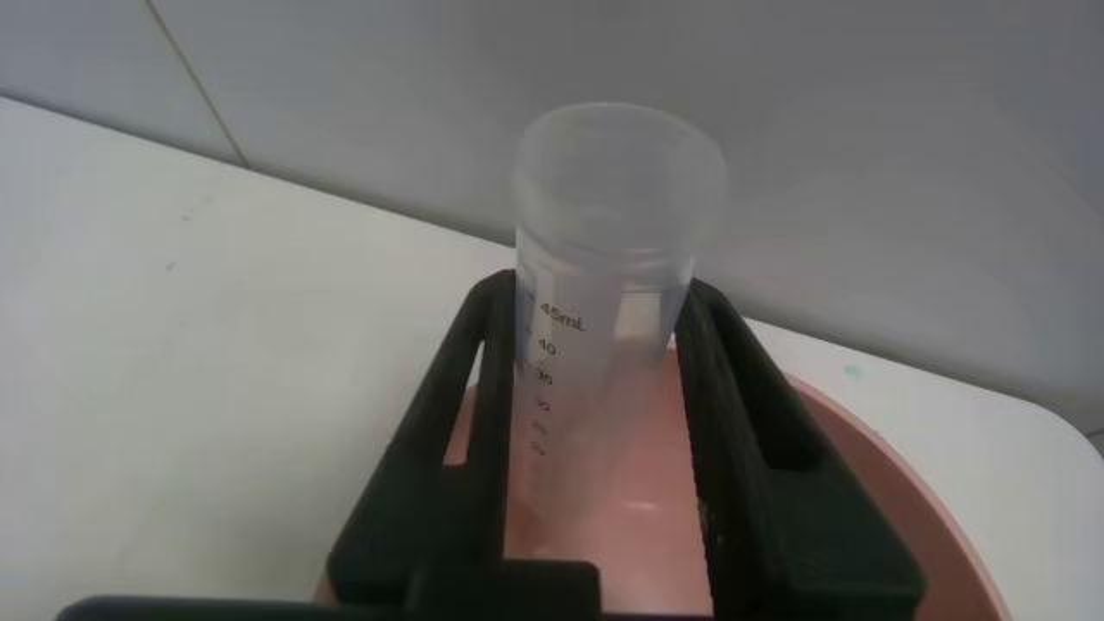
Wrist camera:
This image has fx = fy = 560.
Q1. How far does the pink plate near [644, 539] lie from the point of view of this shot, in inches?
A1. Roughly 6.2 in

